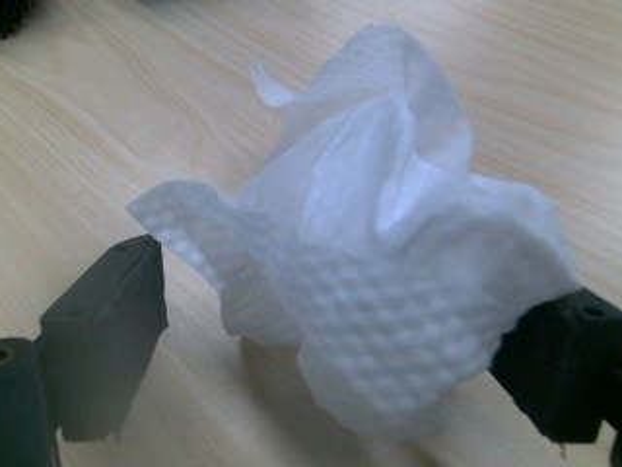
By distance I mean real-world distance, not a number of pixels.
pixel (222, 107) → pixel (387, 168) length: 5 in.
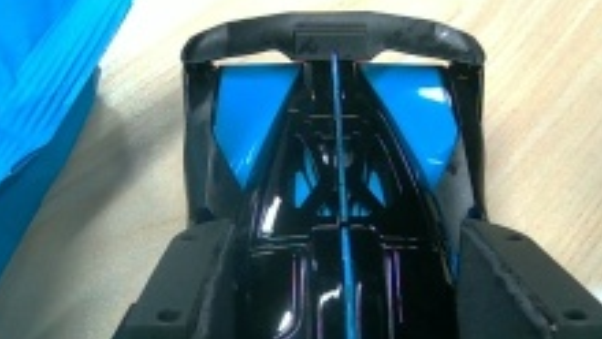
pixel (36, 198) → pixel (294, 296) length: 3 in.
